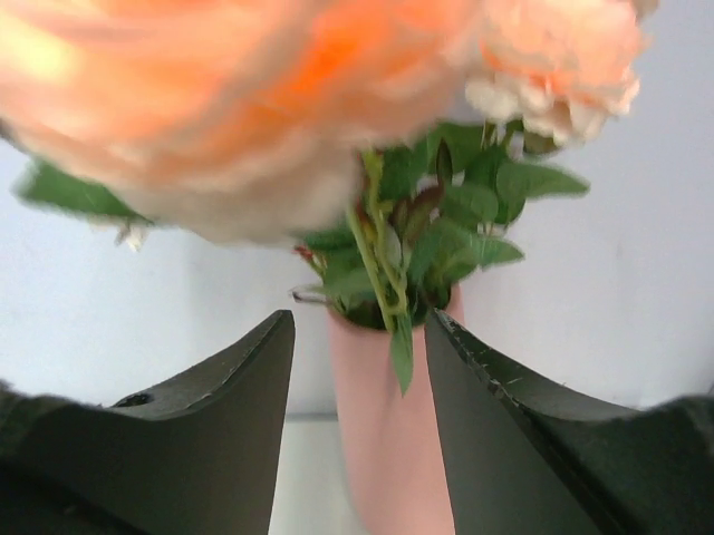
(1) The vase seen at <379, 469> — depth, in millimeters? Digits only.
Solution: 329
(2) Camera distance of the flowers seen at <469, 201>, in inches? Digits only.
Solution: 8.4
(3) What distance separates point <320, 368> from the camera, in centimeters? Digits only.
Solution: 48.2
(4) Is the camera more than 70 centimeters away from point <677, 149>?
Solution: No.
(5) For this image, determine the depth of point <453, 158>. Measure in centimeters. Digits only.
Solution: 21.9
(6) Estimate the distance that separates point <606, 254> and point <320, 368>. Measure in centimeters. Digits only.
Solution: 30.5
